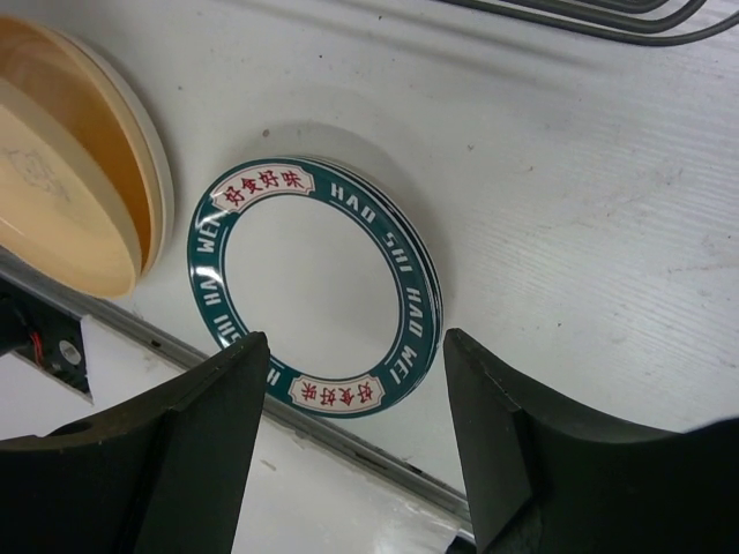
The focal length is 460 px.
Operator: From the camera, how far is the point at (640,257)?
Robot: 22.4 cm.
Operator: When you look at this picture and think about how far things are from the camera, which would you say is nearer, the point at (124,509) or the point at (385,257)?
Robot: The point at (124,509).
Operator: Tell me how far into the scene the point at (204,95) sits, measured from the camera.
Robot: 29.0 cm.
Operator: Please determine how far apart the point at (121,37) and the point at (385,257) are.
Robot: 23.0 cm.
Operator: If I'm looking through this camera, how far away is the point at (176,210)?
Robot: 34.1 cm.
